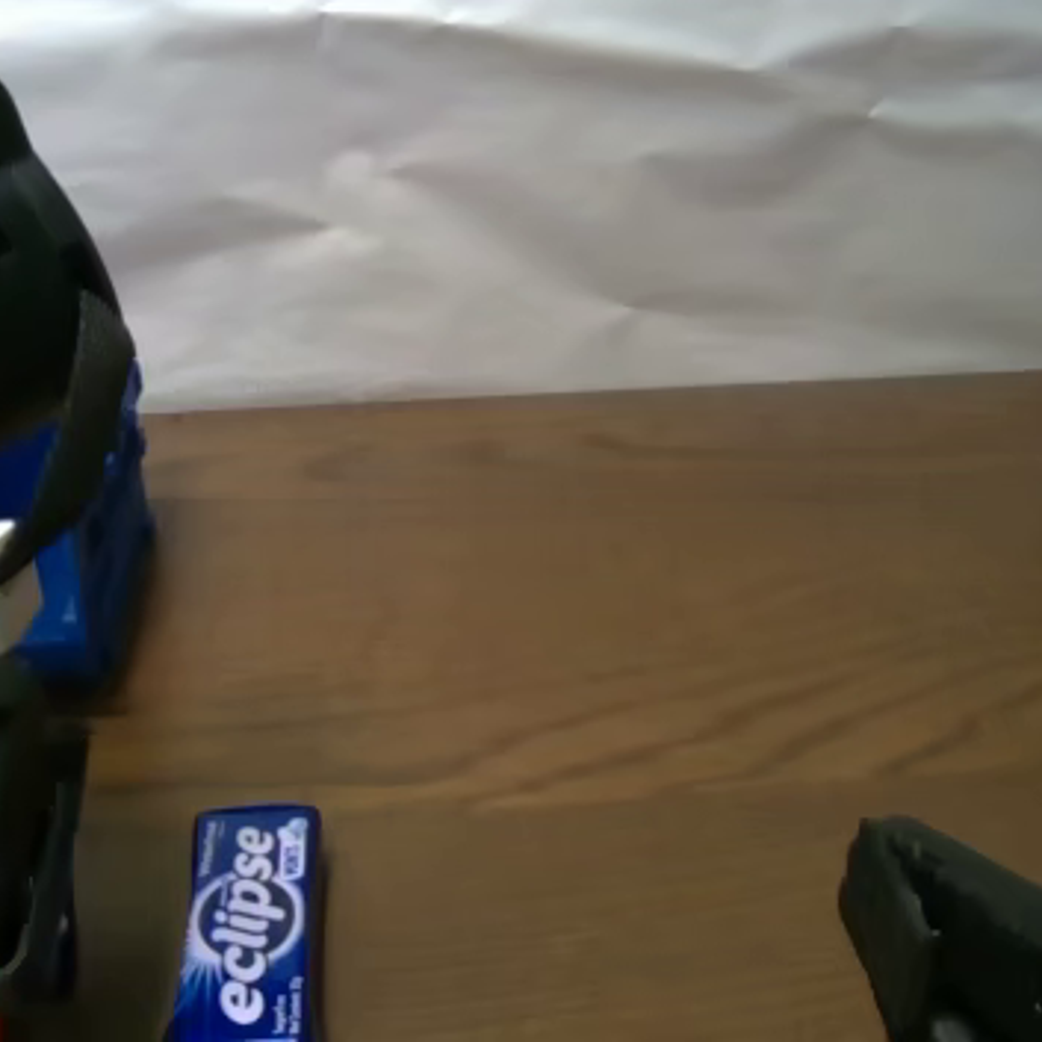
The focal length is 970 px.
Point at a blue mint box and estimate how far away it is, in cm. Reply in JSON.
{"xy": [255, 940], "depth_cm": 25.7}
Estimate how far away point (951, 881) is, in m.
0.083
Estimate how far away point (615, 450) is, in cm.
55.6
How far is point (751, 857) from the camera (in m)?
0.306
